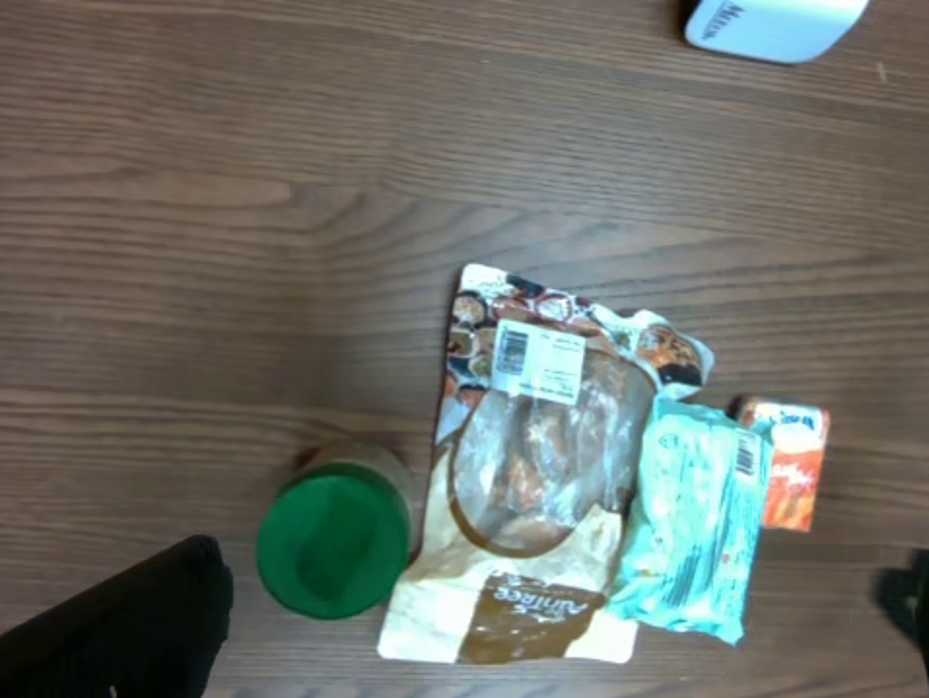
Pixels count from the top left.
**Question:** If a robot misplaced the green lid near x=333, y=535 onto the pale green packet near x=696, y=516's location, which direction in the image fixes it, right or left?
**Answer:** left

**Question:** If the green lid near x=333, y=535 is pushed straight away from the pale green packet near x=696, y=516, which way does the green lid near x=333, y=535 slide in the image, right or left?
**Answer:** left

